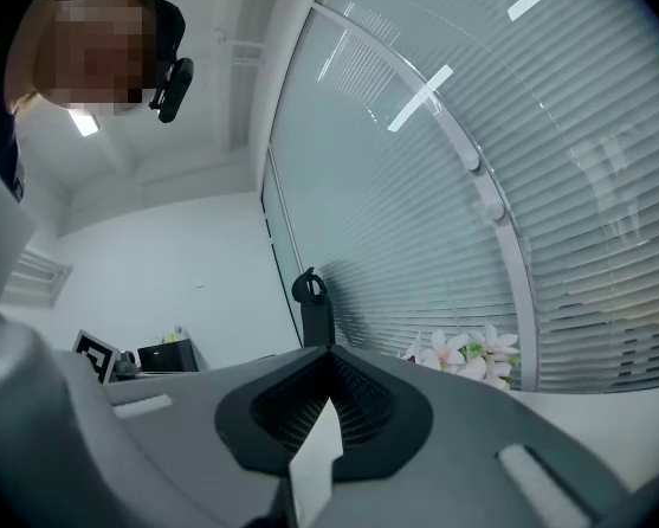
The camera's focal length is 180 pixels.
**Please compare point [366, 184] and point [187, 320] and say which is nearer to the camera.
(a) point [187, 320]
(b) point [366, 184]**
b

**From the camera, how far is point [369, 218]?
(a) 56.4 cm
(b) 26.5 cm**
a

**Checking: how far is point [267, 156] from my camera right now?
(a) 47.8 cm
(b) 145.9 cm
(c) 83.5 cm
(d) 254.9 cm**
b

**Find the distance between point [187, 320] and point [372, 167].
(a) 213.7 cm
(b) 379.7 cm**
a

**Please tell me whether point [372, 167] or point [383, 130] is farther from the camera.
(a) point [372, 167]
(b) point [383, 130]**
a

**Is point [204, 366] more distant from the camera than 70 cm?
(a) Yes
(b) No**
a

